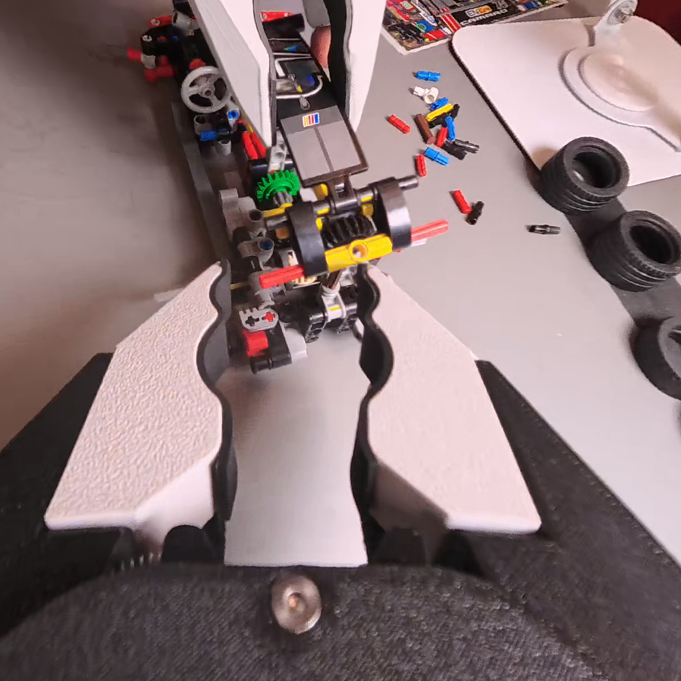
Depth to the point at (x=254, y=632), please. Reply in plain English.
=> 4.9 cm.
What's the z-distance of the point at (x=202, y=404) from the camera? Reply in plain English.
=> Estimated at 8.0 cm.
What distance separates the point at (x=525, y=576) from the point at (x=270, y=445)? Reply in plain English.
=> Somewhere around 13.1 cm.
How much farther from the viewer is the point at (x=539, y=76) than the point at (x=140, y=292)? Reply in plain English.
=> 13.0 cm.
